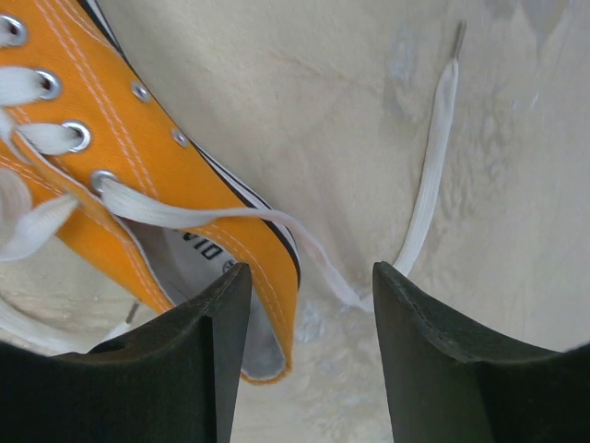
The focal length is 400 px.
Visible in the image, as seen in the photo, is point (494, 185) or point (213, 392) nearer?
point (213, 392)

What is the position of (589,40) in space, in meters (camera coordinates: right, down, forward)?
(0.154, -0.095, 0.201)

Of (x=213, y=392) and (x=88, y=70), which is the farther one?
(x=88, y=70)

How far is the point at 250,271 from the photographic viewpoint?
0.461 ft

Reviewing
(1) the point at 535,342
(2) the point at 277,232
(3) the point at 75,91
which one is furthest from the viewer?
(1) the point at 535,342

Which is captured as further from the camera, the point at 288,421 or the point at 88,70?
the point at 288,421

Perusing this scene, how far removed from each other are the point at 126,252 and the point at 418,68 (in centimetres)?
15.5

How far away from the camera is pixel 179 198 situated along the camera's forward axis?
13.7cm

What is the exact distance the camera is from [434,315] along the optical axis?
0.091 meters

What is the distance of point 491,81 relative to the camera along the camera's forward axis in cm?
20.2

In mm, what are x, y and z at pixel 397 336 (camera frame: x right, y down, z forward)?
(27, 30, 103)

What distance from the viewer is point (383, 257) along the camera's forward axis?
0.235 m

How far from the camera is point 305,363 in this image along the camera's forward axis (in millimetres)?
258

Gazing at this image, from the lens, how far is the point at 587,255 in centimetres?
26.3

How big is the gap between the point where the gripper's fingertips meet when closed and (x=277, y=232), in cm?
2.0

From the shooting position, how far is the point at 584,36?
0.200m

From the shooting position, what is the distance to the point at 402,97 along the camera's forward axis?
197 mm

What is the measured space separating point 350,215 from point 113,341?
0.157m

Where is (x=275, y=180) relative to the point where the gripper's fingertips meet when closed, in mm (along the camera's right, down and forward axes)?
(-16, -38, 55)

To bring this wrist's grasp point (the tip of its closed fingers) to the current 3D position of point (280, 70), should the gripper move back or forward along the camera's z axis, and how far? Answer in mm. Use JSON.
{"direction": "forward", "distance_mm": 34}

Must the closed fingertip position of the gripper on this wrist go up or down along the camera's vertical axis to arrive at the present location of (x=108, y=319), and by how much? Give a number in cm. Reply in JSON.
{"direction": "down", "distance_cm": 3.6}

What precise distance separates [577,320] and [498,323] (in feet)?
0.233

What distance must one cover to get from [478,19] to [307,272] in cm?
15.6

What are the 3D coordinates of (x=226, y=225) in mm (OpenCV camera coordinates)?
(-24, 1, 140)

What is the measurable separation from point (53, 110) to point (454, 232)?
20.6cm

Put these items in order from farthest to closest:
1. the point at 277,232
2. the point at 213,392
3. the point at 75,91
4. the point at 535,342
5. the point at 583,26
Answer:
the point at 535,342
the point at 583,26
the point at 277,232
the point at 75,91
the point at 213,392

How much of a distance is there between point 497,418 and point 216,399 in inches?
2.57
